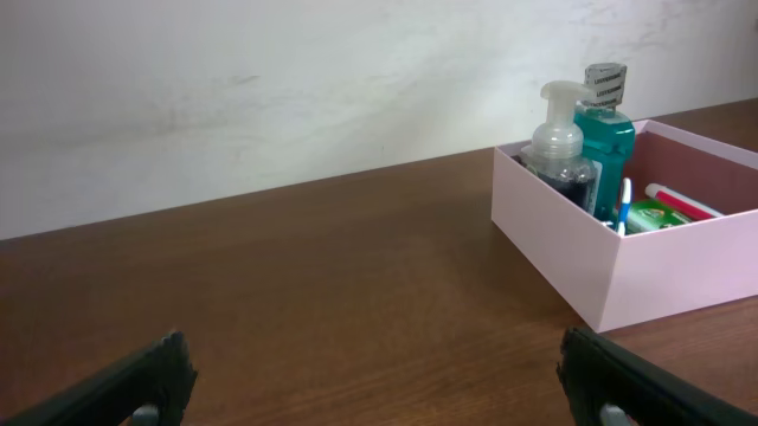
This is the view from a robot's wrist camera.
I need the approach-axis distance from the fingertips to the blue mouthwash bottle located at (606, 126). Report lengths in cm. approx. 26.6 centimeters
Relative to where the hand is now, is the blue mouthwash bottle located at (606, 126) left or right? right
